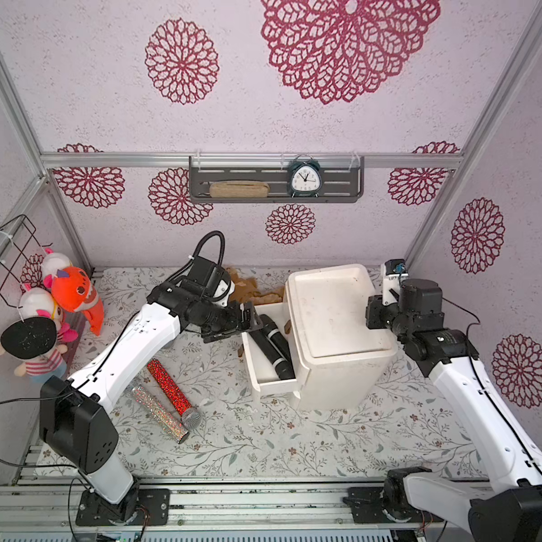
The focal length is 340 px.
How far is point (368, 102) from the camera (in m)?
0.849
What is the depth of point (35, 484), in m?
0.820
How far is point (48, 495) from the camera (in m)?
0.785
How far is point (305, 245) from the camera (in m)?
1.226
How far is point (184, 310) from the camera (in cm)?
56.1
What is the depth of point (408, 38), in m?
0.750
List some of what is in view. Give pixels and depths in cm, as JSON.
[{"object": "rainbow rhinestone microphone", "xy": [162, 417], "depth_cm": 85.6}, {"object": "orange fish plush", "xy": [73, 287], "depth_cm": 90.1}, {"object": "green alarm clock on shelf", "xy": [305, 176], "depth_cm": 91.8}, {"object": "pink white plush doll", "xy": [42, 302], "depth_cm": 87.0}, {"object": "tan pouch on shelf", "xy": [217, 189], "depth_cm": 90.4}, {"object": "aluminium base rail", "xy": [199, 509], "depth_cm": 76.4}]
